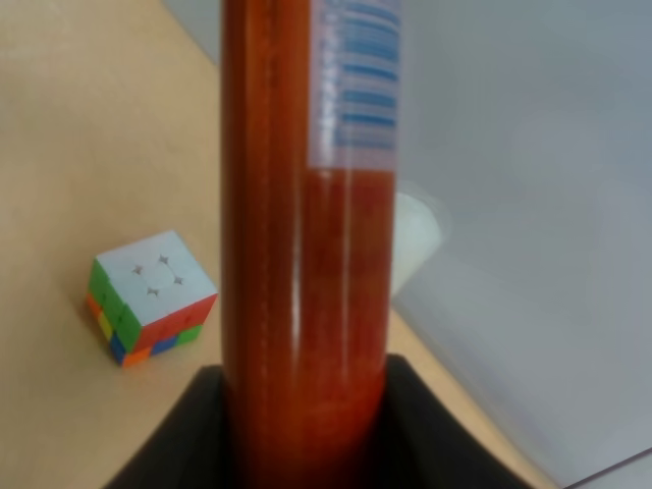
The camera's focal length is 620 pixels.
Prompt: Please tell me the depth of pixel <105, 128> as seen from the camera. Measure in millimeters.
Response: The camera is 526 mm from pixel <105, 128>.

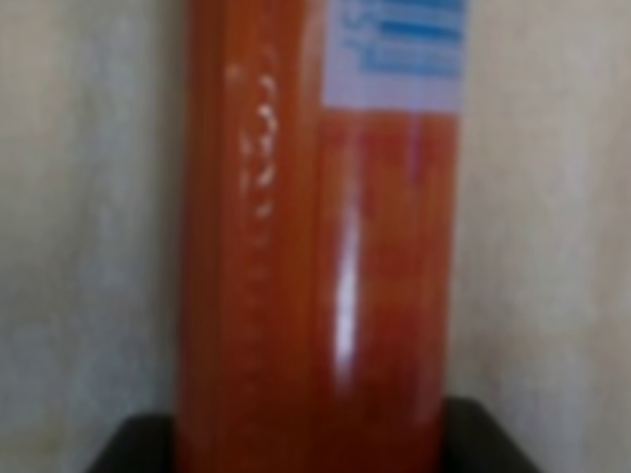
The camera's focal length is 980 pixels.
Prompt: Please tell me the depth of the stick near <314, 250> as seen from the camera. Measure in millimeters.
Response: The camera is 93 mm from the stick near <314, 250>.

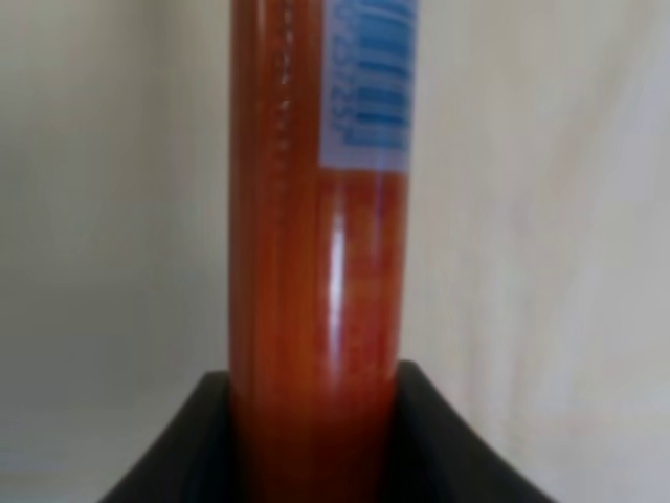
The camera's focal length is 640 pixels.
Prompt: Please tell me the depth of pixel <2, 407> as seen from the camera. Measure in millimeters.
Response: The camera is 188 mm from pixel <2, 407>.

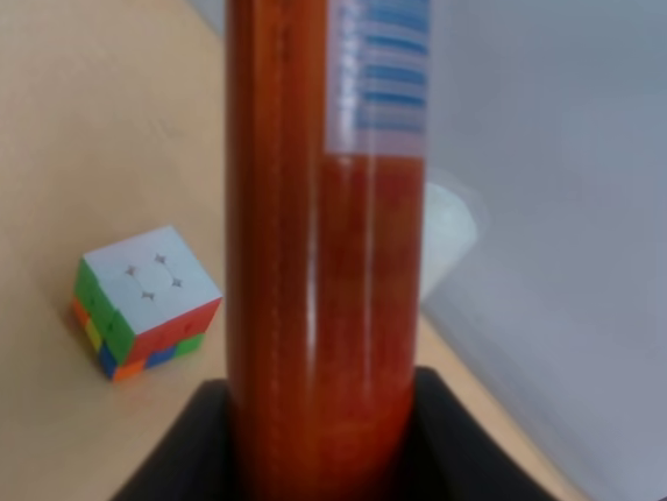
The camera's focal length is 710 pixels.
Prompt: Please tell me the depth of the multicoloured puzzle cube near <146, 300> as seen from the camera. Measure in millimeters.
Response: The camera is 381 mm from the multicoloured puzzle cube near <146, 300>.

